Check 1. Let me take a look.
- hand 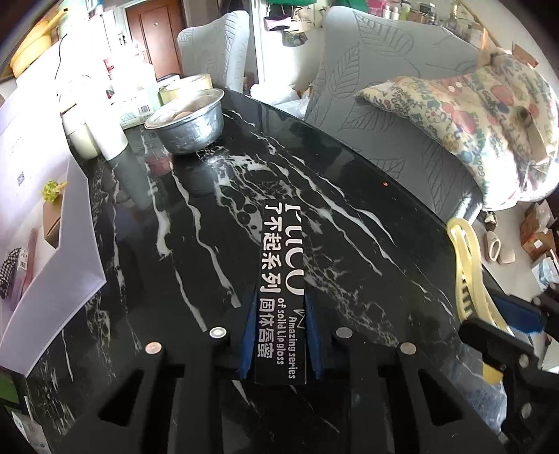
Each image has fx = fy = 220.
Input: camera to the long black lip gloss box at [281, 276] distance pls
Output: about 116 mm
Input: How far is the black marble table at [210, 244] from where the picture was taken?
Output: about 154 mm
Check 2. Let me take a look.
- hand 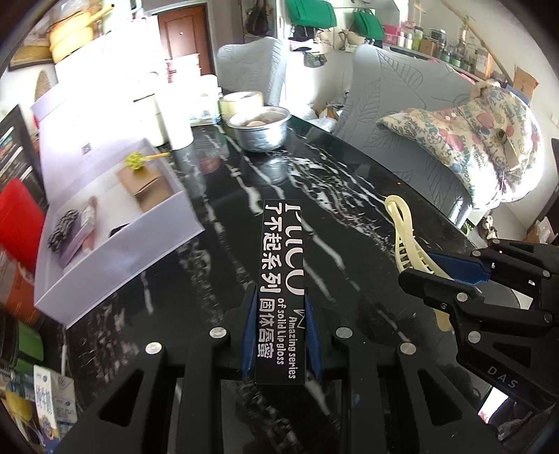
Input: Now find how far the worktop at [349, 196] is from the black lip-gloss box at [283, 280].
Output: about 176 mm
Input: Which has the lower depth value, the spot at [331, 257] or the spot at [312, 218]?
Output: the spot at [331, 257]
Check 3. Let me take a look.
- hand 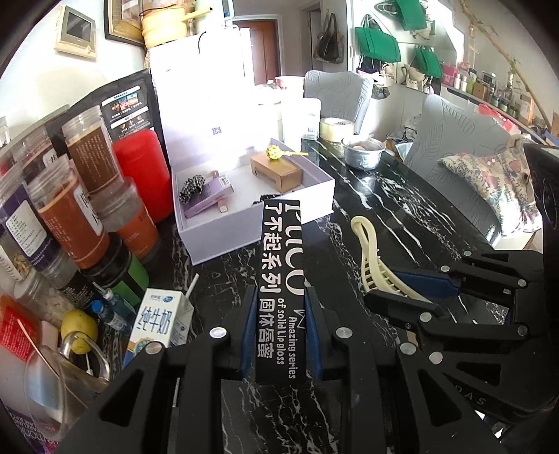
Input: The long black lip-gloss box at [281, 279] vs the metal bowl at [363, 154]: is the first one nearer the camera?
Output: yes
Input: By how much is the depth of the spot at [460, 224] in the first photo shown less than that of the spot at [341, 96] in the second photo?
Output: 1502 mm
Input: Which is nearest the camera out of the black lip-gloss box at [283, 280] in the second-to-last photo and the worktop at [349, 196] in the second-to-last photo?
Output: the black lip-gloss box
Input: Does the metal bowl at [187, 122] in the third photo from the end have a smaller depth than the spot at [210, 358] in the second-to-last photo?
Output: no
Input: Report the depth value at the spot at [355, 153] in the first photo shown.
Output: about 211 mm
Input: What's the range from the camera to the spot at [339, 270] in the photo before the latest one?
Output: about 189 mm
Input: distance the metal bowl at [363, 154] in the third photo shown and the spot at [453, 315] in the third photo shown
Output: about 327 mm
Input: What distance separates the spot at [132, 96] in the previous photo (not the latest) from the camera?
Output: about 270 mm
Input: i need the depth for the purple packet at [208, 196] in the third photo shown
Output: about 327 mm
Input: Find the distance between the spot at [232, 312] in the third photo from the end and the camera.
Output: about 94 mm
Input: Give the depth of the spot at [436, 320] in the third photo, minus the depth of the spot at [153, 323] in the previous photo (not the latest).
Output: -75 mm
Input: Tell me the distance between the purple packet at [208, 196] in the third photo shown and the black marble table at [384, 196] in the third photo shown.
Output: about 309 mm
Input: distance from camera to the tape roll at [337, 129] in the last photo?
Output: about 515 mm
